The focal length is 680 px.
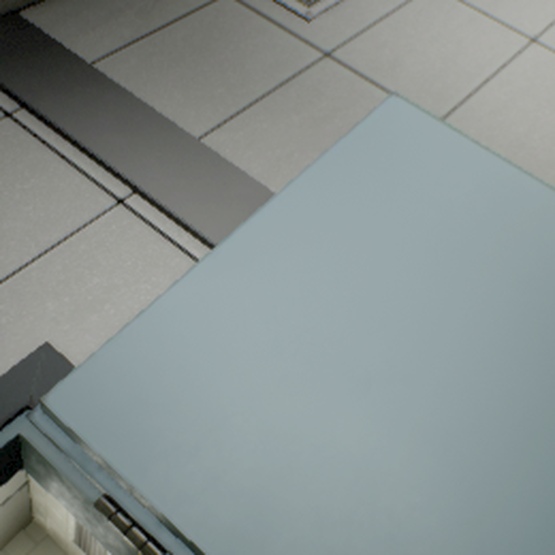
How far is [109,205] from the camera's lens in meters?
1.94

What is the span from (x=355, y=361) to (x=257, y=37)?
4.96 ft

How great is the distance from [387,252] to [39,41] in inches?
54.4

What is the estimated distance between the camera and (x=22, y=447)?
1.49m

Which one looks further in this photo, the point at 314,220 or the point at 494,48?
the point at 494,48

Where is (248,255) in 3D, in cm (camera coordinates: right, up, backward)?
(-8, 5, -174)

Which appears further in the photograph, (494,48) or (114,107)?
(494,48)

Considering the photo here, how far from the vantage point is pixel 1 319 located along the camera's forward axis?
1.61 metres

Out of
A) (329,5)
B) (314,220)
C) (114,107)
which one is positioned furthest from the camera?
(329,5)

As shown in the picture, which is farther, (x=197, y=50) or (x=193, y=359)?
(x=197, y=50)

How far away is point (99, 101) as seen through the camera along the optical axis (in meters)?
2.17

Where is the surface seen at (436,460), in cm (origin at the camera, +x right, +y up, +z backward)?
(33, -40, -152)

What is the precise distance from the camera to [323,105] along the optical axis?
8.12 ft

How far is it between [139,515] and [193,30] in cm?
185

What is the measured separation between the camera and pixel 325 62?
264 centimetres

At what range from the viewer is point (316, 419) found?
1.52 meters

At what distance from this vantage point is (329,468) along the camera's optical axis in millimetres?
1456

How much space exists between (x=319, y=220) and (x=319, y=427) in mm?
591

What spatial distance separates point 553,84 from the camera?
114 inches

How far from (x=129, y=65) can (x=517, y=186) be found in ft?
4.27

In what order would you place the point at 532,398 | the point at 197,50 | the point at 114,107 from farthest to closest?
the point at 197,50 → the point at 114,107 → the point at 532,398

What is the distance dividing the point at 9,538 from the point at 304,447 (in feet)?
17.4

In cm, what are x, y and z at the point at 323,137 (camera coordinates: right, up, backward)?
(13, 45, -236)
